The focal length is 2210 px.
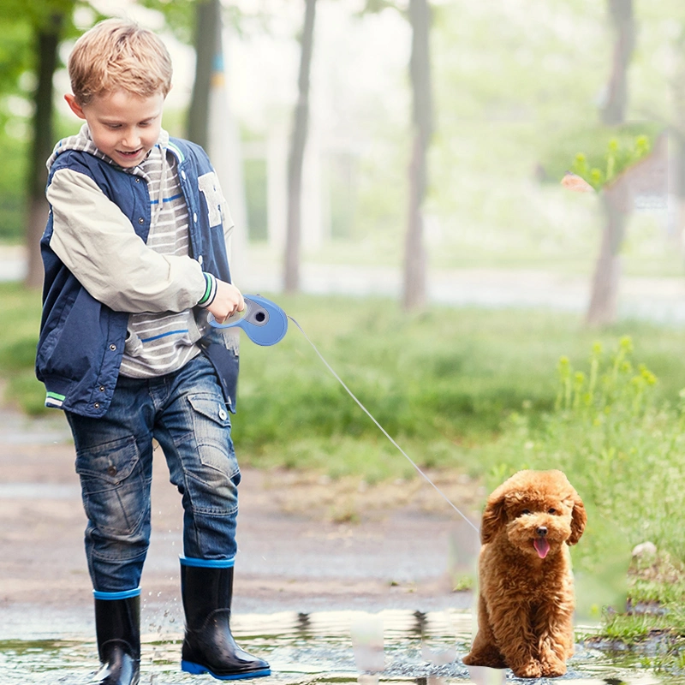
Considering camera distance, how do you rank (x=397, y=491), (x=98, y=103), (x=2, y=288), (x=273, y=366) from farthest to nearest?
(x=2, y=288) > (x=273, y=366) > (x=397, y=491) > (x=98, y=103)

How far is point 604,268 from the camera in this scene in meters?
19.2

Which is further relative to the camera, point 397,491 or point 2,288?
point 2,288

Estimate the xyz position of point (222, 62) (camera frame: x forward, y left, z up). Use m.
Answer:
(20.58, 1.12, 2.60)

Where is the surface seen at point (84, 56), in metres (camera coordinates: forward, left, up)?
(5.66, 0.66, 0.73)

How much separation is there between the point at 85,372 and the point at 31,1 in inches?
799

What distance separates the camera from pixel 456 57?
19437mm

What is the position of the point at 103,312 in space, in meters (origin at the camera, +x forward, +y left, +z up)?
(5.90, 0.64, 0.08)

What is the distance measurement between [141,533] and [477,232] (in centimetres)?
1372

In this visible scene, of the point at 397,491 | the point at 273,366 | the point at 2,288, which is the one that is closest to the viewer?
the point at 397,491

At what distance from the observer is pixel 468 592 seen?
880 cm

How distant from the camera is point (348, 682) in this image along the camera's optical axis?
21.1ft

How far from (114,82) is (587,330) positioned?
13.7 m

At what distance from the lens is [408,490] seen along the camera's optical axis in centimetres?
1260

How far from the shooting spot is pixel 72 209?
5824 millimetres

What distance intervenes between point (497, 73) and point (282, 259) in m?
2.96

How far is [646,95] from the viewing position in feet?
61.4

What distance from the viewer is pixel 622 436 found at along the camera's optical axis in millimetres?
9641

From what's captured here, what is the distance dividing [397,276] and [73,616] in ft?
38.5

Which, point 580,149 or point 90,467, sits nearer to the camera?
point 90,467

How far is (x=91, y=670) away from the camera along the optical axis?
265 inches

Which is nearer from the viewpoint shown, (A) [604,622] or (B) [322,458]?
(A) [604,622]

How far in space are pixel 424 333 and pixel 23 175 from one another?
92.2 ft
